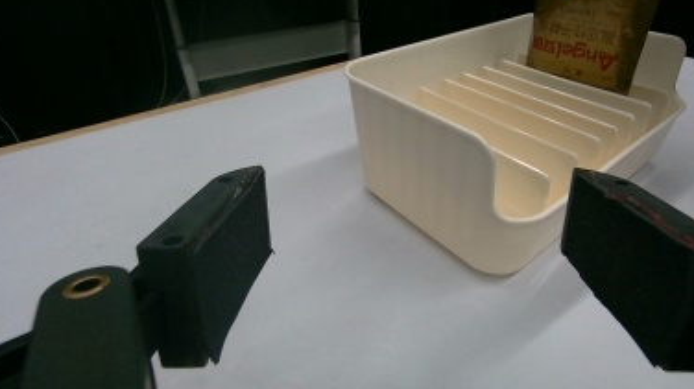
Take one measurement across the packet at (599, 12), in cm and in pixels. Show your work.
Physical span ~ 8.0 cm
Opposite edges: (536, 3), (650, 20)
Span in pixels = sqrt((650 - 536)**2 + (20 - 3)**2) = 115 px
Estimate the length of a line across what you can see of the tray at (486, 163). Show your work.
Physical span ~ 24.4 cm
Opposite edges: (366, 184), (682, 100)
Span in pixels = sqrt((682 - 366)**2 + (184 - 100)**2) = 327 px
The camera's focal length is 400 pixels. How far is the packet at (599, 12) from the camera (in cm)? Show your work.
Distance from the camera = focal length * physical span / span in pixels = 400 * 8.0 / 115 = 27.8 cm
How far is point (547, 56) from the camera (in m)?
0.329
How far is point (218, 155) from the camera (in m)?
0.343
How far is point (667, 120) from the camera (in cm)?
28.0
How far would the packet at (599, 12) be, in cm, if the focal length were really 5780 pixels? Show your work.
Distance from the camera = focal length * physical span / span in pixels = 5780 * 8.0 / 115 = 402.1 cm
